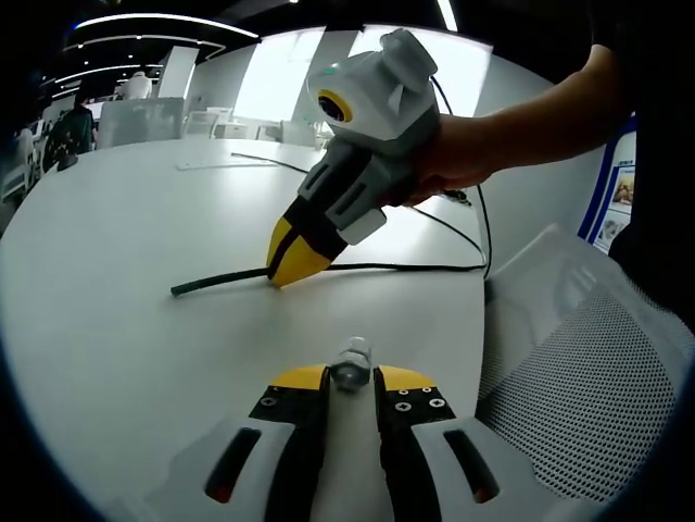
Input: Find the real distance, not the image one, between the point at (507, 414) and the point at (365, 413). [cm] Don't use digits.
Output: Twelve centimetres.
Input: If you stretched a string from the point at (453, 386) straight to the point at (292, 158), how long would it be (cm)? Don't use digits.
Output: Eighty-six centimetres.
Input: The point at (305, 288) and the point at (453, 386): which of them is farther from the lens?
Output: The point at (305, 288).
